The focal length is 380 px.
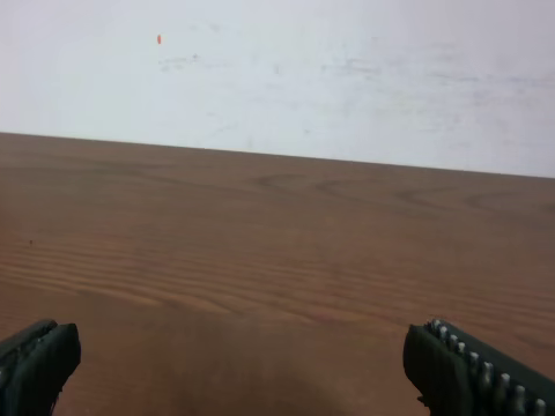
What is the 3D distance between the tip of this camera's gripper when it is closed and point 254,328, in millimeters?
227

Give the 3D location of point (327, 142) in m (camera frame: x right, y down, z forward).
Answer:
(0.079, -0.105, 0.614)

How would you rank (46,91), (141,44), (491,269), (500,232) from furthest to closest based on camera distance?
(46,91)
(141,44)
(500,232)
(491,269)

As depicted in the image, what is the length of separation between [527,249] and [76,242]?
1.654 feet

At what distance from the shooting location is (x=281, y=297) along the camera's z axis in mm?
346

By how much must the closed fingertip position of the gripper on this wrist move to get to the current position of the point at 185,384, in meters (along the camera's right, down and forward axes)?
(-0.056, 0.092, 0.167)

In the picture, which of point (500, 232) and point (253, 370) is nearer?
point (253, 370)

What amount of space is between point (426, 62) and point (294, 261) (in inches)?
14.17

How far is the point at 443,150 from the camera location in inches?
24.18

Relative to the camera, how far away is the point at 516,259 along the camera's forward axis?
0.431m

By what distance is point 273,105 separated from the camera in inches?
23.07

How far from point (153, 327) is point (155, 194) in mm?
227

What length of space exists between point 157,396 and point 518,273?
372 mm

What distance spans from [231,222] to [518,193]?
1.395ft

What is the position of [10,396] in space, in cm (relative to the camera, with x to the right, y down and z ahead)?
(-4.9, 3.5, 6.4)

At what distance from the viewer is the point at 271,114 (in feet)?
1.947

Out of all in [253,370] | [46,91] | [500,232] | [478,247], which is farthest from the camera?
[46,91]

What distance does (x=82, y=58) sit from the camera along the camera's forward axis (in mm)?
558

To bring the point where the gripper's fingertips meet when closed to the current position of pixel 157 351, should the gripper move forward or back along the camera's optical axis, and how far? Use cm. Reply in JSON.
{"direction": "forward", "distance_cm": 18.7}

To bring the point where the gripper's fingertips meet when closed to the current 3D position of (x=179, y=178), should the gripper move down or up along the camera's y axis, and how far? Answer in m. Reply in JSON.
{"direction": "up", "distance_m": 0.076}

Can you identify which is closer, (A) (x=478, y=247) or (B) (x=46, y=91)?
(A) (x=478, y=247)

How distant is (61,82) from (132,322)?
46.7cm

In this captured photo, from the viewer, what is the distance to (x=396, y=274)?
1.279 feet

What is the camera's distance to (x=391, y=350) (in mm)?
308

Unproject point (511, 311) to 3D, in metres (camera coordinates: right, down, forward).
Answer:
(0.213, 0.095, 0.360)

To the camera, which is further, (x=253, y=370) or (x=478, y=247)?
(x=478, y=247)

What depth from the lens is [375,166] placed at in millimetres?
613
